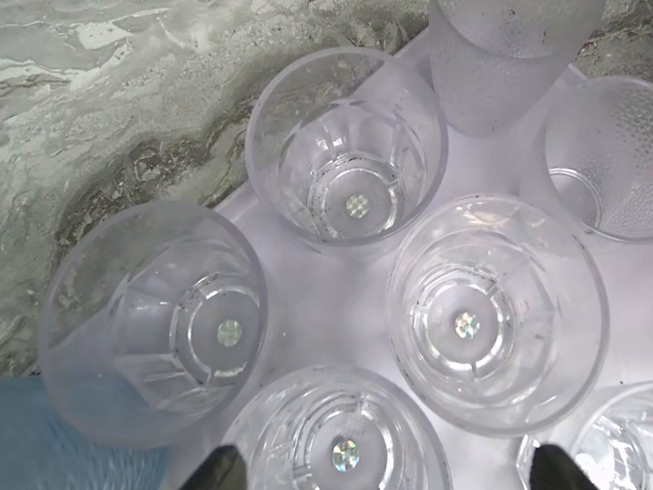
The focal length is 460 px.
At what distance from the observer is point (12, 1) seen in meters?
0.34

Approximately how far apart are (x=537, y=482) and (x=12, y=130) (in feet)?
1.14

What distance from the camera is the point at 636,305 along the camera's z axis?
0.785ft

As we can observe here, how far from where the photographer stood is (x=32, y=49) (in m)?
0.33

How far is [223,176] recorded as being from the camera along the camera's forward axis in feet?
0.96

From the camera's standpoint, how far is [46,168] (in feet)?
1.01

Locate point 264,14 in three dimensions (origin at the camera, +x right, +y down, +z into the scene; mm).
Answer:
(-40, -148, 315)

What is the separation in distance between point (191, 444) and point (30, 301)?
0.399 feet

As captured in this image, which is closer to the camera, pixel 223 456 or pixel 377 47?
pixel 223 456

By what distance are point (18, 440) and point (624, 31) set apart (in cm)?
36.3

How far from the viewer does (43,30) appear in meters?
0.33

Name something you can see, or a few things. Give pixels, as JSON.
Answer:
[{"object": "clear glasses", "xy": [496, 316]}]

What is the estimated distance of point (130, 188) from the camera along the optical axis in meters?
0.30

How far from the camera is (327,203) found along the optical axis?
0.889ft

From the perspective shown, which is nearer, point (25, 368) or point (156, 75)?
point (25, 368)

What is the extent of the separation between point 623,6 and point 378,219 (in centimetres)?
21.8

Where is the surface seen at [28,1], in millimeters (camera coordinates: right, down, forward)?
(-202, -159, 341)
